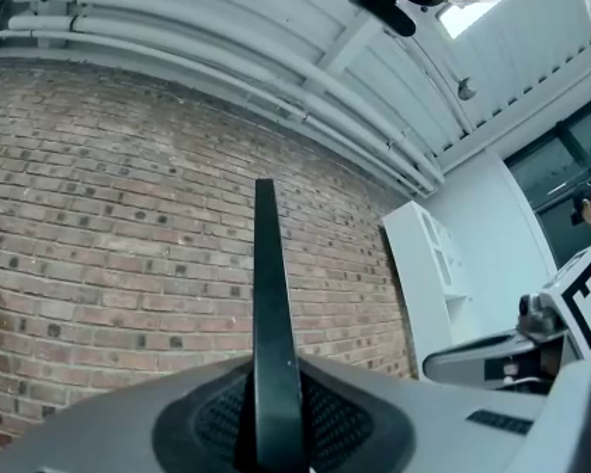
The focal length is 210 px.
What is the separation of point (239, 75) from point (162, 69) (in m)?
0.490

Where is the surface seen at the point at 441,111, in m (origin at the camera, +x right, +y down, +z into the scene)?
(1.540, -1.303, 1.857)

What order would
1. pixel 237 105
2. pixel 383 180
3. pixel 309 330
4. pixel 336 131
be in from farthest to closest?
pixel 383 180 > pixel 336 131 > pixel 237 105 > pixel 309 330

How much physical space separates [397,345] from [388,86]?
80.63 inches

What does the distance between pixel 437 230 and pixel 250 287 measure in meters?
1.538

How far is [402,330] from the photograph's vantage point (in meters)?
1.248

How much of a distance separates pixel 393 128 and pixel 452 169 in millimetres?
1283

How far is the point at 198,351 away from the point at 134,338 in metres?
0.200

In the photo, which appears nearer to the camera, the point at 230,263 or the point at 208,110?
the point at 230,263

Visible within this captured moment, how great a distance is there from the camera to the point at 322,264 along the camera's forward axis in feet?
3.454

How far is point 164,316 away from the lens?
1.790 feet

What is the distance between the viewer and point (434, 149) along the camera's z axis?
7.636ft

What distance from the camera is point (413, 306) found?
1.229m

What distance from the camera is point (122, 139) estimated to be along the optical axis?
2.260 feet

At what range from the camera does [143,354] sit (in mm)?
462

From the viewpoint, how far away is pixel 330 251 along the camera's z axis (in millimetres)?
1134

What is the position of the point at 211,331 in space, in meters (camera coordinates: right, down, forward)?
(-0.269, 0.310, 0.611)

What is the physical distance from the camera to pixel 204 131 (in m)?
0.988

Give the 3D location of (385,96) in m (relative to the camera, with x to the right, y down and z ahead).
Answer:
(0.839, -1.278, 1.708)

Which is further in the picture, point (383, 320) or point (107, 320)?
point (383, 320)

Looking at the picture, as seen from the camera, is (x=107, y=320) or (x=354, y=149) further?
(x=354, y=149)

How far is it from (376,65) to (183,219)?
6.167 feet

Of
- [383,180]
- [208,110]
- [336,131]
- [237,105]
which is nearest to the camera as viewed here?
[208,110]
